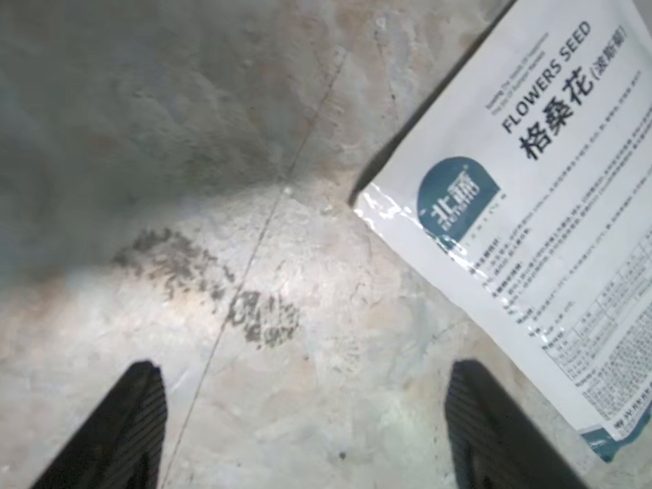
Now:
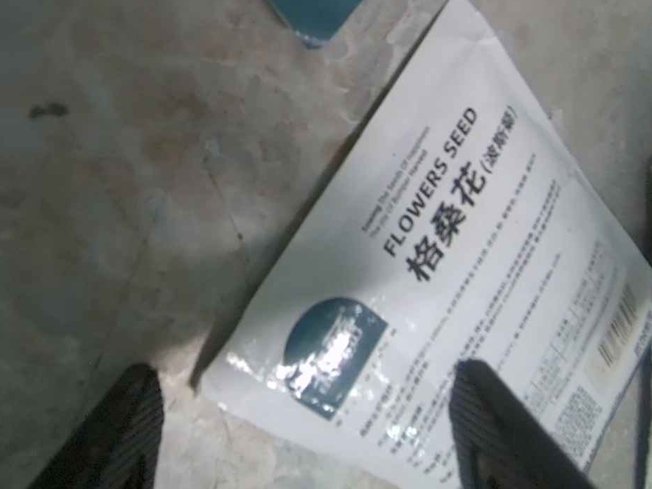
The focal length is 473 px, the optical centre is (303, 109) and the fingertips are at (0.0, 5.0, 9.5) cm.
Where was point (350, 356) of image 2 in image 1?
[468, 206]
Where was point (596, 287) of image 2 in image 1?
out of view
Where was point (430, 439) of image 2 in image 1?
[525, 294]
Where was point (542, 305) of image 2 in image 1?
[634, 206]
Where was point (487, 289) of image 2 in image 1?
[585, 179]
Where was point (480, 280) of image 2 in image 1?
[580, 170]
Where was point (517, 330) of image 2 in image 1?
[609, 222]
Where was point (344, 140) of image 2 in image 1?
[477, 36]
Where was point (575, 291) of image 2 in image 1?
out of view
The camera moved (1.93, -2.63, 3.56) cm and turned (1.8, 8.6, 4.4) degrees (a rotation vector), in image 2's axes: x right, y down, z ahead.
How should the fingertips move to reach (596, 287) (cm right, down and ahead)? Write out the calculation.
Match in image 1: out of view, so can't triangulate
Estimated depth ≈ 16.6 cm
Right of the camera ≈ 10.3 cm
Down from the camera ≈ 5.8 cm
Offset = (right, down, depth) − fingertips = (10.3, 5.8, 16.6) − (0.0, 5.0, 9.5) = (10.3, 0.8, 7.1) cm
If I closed now, would that point be between the fingertips? no
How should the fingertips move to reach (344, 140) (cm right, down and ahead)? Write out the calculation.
Match in image 1: (477, 36)
Lens distortion: small, but non-square pixels can throw off triangulation
Estimated depth ≈ 11.4 cm
Right of the camera = (x − centre x) × depth ÷ focal length = (344 − 303) × 11.4 ÷ 473 = 1.0 cm
Down from the camera = (y − centre y) × depth ÷ focal length = (140 − 109) × 11.4 ÷ 473 = 0.7 cm
Offset = (right, down, depth) − fingertips = (1.0, 0.7, 11.4) − (0.0, 5.0, 9.5) = (1.0, -4.3, 1.9) cm
If I closed now, would that point be between the fingertips? no
